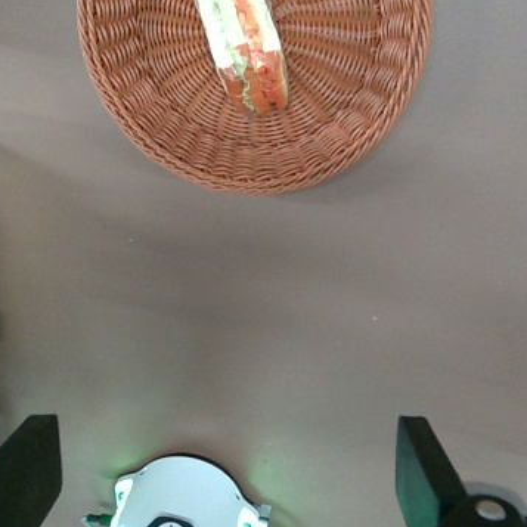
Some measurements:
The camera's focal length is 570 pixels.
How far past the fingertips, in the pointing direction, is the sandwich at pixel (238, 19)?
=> 287 millimeters
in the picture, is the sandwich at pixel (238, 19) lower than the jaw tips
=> no
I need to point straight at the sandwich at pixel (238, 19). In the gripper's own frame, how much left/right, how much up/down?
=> 13 millimeters left; 169 millimeters up
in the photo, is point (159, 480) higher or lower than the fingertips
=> lower
